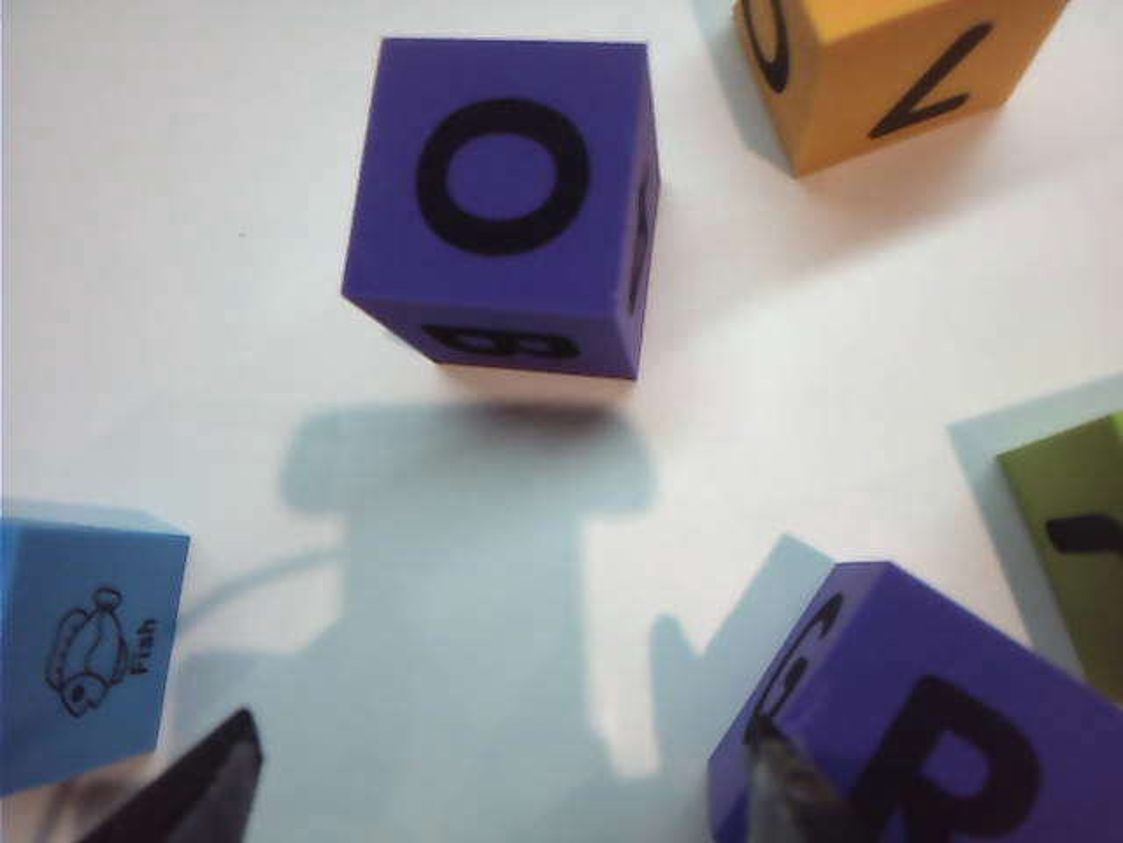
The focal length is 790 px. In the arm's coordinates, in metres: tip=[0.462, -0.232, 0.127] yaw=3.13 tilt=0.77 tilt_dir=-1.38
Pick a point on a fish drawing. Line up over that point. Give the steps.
Fish drawing: pixel (79, 641)
Where the gripper would land: (604, 690)
Error right in the picture ≈ -0.102 m
Error up in the picture ≈ 0.009 m
Picture right, in the arm's axes = (cos(yaw), sin(yaw)) = (cos(3.13), sin(3.13)) = (-1.000, 0.012)
Picture up, in the arm's axes = (-sin(yaw), cos(yaw)) = (-0.012, -1.000)
Move = error right * picture right + error up * picture up = -0.102 * (-1.000, 0.012) + 0.009 * (-0.012, -1.000) = (0.102, -0.010) m
Goal = tip + move = (0.462, -0.232) + (0.102, -0.010) = (0.564, -0.242) m
Length of the move = sqrt(0.102^2 + (-0.010)^2) = 0.102 m
Already lined up (within 0.02 m)? 0.102 >= 0.02, so no
